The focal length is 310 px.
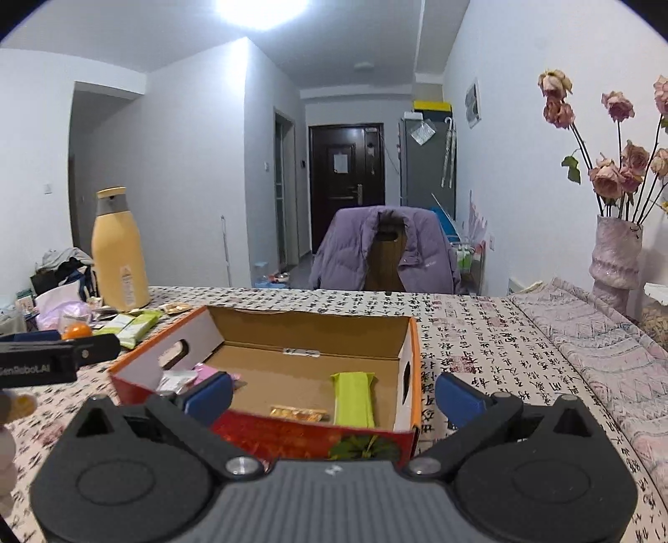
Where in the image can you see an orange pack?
(297, 414)

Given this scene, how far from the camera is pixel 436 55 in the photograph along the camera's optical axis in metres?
2.383

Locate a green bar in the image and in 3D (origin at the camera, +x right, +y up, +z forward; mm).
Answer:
[353,399], at (21, -107, 331)

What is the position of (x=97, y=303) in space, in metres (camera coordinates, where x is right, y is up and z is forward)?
(-0.601, -0.004, 0.617)

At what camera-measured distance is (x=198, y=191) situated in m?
2.770

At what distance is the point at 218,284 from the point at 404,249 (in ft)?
7.702

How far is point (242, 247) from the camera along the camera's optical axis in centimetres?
290.9

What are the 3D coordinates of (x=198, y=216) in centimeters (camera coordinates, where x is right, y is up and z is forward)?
(-138.1, 86.8, 285.1)

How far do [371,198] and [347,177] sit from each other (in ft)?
1.669

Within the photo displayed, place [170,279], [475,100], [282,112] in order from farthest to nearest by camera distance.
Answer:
1. [282,112]
2. [170,279]
3. [475,100]

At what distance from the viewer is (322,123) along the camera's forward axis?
4.367 metres

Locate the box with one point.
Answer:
(411, 367)

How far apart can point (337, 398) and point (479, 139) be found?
2.258 metres

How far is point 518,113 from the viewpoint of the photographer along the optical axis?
114.9cm

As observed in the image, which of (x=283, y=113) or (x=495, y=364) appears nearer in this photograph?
(x=495, y=364)

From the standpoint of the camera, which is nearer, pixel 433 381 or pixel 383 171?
pixel 433 381

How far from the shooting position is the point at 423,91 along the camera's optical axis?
9.967ft

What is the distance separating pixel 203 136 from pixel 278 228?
1528mm

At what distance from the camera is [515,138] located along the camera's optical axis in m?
1.253

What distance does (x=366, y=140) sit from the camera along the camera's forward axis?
4.383m
